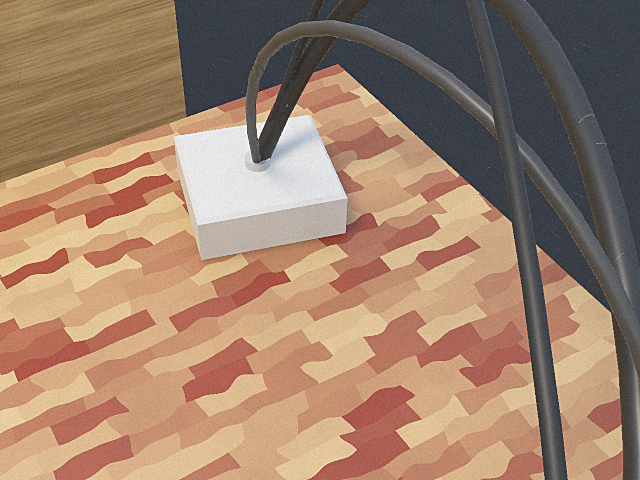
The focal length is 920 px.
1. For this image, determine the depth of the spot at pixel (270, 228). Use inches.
19.0 inches
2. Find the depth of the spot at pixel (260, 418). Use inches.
16.5 inches
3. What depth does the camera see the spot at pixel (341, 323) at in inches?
18.0 inches
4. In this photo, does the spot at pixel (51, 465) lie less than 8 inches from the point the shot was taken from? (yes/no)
no
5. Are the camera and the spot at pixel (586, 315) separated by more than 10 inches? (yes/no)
yes
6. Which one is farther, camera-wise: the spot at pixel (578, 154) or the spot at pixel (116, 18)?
the spot at pixel (116, 18)
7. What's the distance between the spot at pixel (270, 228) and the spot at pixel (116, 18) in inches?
17.6 inches
